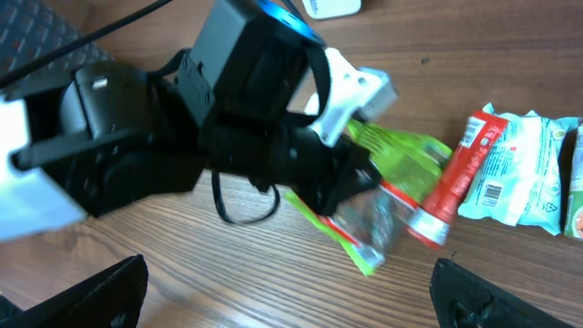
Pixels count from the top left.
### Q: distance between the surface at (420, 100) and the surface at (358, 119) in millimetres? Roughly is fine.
Roughly 170 mm

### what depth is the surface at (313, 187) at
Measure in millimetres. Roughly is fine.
Roughly 255 mm

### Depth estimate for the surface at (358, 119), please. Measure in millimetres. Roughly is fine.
Roughly 258 mm

